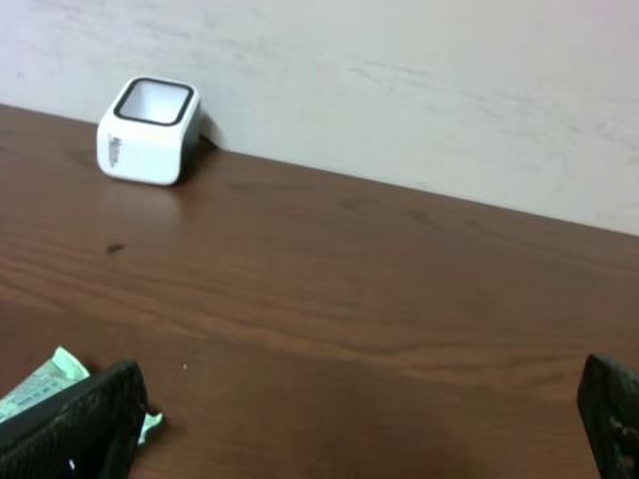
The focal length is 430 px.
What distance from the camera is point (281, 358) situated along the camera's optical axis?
31.4cm

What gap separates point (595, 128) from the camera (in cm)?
53.8

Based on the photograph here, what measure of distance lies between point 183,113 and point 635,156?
586 mm

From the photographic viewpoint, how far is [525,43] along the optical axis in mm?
501

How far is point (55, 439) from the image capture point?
71mm

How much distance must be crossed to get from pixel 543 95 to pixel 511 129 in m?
0.056

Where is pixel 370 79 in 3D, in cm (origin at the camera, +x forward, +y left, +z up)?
(54.7, -6.7, 20.5)

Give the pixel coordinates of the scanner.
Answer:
[149, 129]

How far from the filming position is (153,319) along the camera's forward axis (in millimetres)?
329

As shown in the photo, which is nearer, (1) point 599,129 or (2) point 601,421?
(2) point 601,421

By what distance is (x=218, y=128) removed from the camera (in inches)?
23.91

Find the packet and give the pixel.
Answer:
(31, 398)

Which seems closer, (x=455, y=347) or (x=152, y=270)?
(x=455, y=347)

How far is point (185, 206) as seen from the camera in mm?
471

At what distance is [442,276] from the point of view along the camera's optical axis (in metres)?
0.437

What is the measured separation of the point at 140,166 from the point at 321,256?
0.227 meters

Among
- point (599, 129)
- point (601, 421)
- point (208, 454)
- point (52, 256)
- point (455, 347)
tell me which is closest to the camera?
point (601, 421)

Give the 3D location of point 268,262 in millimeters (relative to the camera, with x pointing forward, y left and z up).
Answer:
(410, 47, -22)

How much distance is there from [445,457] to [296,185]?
0.375 m
